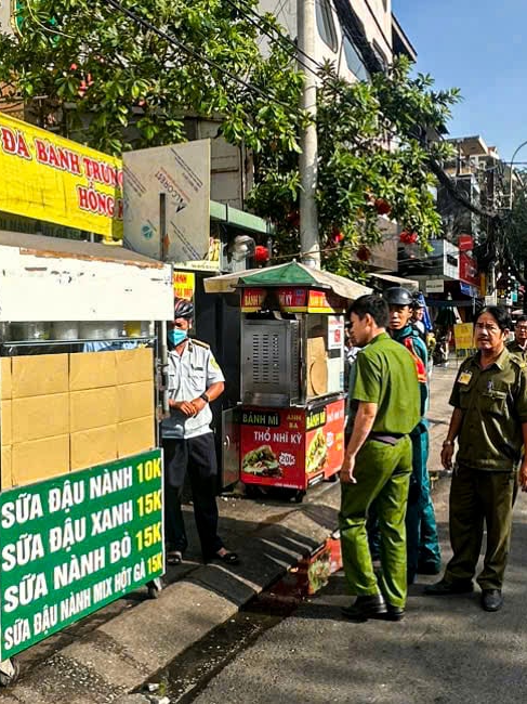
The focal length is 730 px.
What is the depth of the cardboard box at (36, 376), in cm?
381.8
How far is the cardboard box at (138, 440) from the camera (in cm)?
457.8
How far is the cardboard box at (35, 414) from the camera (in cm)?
381.8
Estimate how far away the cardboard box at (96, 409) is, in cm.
419.9
